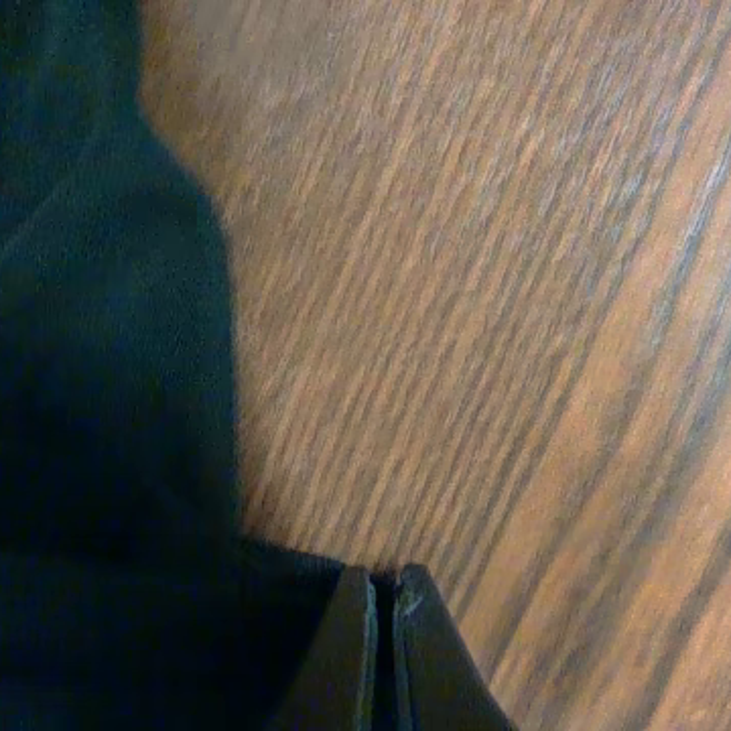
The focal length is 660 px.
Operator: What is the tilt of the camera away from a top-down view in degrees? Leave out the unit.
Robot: 21
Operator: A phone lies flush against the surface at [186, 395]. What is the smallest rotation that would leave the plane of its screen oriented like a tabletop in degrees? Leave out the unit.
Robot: 25
